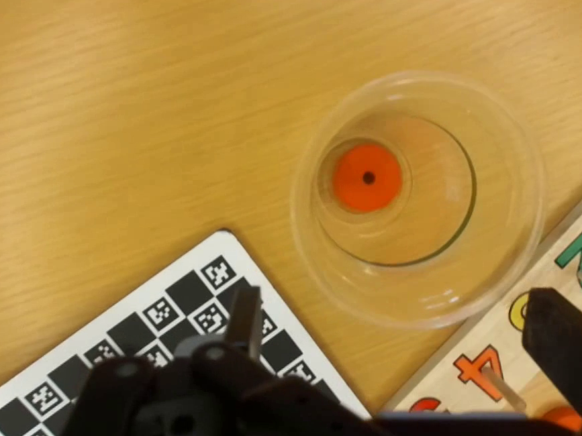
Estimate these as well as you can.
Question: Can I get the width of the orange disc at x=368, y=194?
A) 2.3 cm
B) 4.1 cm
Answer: B) 4.1 cm

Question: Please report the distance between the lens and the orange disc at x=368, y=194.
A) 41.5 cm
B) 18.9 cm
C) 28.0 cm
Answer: C) 28.0 cm

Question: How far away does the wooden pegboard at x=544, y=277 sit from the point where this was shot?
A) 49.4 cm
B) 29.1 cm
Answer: B) 29.1 cm

